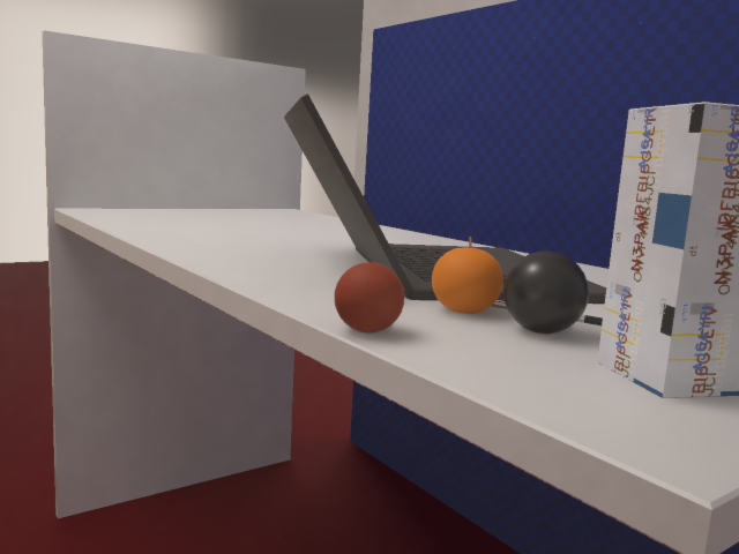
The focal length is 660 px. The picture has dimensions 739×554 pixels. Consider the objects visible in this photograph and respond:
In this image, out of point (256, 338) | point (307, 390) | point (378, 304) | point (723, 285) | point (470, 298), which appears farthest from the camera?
point (307, 390)

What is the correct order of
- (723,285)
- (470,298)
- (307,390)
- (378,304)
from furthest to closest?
(307,390) → (470,298) → (378,304) → (723,285)

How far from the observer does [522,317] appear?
0.548m

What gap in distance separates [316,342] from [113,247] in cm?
60.0

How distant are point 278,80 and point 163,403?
0.833 metres

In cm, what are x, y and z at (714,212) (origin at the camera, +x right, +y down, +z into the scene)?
(21.1, -3.9, 40.2)

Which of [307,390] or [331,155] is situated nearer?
[331,155]

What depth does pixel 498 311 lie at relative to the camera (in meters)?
0.645

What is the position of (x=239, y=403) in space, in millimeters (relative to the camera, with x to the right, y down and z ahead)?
(-337, 328, 1703)

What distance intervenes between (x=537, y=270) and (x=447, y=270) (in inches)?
3.67

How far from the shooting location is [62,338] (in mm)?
1416

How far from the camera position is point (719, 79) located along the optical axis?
1048 millimetres

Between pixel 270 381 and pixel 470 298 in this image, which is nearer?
pixel 470 298

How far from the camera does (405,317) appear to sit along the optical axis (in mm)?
594

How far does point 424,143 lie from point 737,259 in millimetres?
1258

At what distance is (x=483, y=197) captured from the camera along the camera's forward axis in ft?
4.845

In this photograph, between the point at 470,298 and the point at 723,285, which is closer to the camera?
the point at 723,285

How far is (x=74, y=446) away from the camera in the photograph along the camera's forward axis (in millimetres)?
1472

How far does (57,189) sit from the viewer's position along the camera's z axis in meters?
1.357

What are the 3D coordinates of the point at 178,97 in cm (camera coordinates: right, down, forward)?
(-42.8, -40.2, 147.0)

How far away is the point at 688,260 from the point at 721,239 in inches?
0.99

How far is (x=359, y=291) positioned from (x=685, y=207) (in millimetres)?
233

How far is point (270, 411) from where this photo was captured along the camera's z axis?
176.4 centimetres
